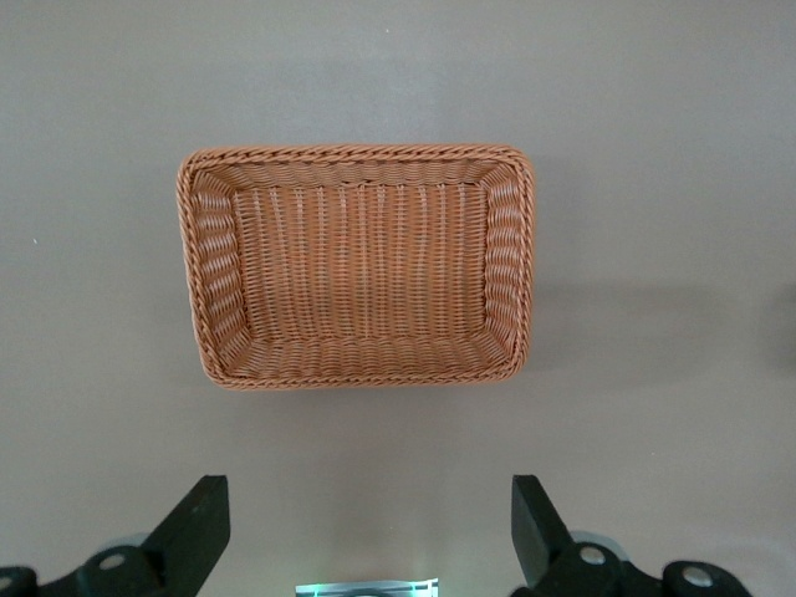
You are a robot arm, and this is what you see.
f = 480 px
How far must I push the gripper forward so the fingertips line up with the brown basket at (205, 274)? Round it.
Answer:
About 32 centimeters
What would it take, sideways and vertically, for the arm to point at the brown basket at (205, 274)? Round it.
Answer:
18 centimeters to the left and 6 centimeters up
